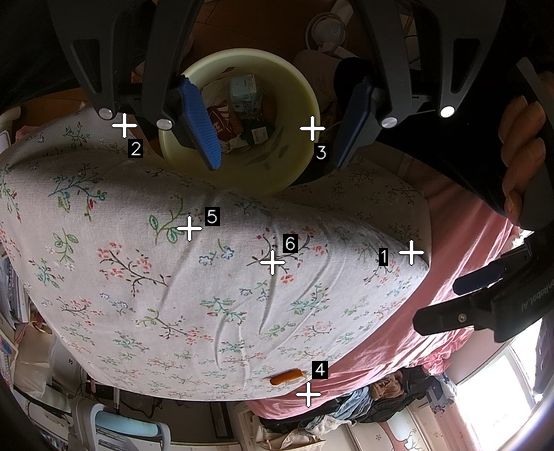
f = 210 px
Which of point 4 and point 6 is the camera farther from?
point 4
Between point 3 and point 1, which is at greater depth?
point 3
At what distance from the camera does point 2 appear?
219 millimetres
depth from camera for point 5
116 millimetres
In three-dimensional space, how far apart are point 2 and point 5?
234 millimetres
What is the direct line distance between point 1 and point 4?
475 millimetres
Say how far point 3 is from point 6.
210 millimetres
